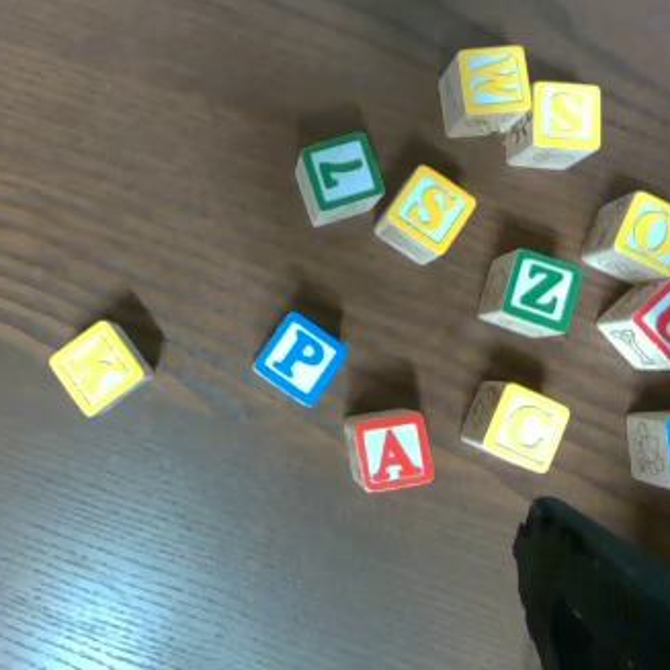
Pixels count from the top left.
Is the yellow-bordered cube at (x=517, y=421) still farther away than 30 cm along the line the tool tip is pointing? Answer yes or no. No
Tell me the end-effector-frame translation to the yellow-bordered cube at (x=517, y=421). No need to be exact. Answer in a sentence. You'd move 12 cm to the right, 10 cm down and 16 cm forward.
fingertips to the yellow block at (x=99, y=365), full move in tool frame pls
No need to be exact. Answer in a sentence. Move the gripper 6 cm to the left, 7 cm down and 17 cm forward.
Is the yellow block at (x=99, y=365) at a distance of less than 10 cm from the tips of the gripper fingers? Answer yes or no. No
